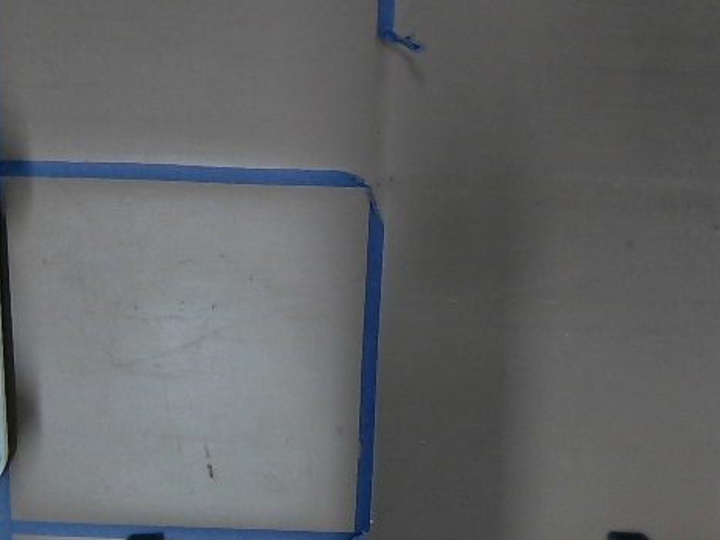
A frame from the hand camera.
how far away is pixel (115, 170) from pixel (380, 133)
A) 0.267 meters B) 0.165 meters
B)
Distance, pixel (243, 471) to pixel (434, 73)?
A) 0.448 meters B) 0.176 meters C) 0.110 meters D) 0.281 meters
D)
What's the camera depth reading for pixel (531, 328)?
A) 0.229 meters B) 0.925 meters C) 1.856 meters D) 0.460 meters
D)
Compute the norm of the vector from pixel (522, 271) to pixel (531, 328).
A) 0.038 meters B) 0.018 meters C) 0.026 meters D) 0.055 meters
A)
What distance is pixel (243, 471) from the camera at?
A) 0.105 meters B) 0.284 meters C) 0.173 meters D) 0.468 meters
D)
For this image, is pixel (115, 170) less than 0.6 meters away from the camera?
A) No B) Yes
B)
